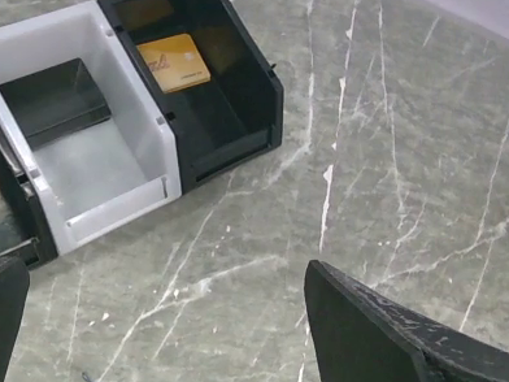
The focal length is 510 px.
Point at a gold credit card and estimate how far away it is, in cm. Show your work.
Pixel: (173, 57)
Edges: (163, 39), (187, 86)
Size in pixels = √((187 - 163)² + (86 - 39)²) = 53 px
Real size ≈ 5.8 cm
Depth = focal length × real size / size in pixels = 510 × 5.8 / 53 = 55.8 cm
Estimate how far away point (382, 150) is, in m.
0.580
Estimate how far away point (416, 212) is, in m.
0.569
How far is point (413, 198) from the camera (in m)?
0.573
